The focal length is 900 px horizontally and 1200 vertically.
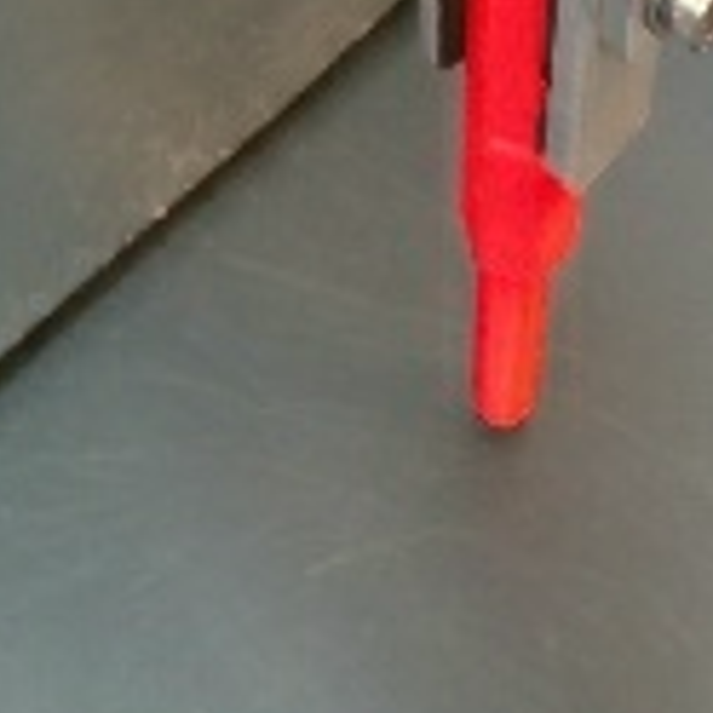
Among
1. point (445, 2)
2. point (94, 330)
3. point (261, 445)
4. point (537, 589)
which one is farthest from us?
point (94, 330)

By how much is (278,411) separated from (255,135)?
73mm

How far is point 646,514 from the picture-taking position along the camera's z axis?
19.7cm

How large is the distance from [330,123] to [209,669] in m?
0.122

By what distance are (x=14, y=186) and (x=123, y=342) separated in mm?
38

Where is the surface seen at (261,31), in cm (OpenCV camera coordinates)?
(-2.6, -6.8, 25.3)

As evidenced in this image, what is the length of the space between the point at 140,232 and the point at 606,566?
13.3 cm

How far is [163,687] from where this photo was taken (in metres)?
0.194

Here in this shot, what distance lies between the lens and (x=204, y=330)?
234mm

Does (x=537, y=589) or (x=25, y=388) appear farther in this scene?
(x=25, y=388)

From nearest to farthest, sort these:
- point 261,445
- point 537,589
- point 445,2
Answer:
point 445,2
point 537,589
point 261,445

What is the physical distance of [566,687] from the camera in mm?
183

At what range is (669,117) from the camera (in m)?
0.250

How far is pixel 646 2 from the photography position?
10.9cm

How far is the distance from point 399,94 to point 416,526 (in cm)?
10.6

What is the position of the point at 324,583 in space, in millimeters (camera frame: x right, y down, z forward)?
(-6, 36, 200)

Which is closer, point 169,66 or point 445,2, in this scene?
point 445,2

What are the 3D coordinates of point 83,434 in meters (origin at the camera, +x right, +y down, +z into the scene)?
(-0.064, 0.013, 0.224)

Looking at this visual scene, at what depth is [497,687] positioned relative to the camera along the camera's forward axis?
18.5 centimetres

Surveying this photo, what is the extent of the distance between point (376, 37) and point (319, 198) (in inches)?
2.07

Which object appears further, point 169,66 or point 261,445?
point 169,66

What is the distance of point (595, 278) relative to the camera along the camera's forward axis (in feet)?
0.749

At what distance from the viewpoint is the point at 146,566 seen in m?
0.207
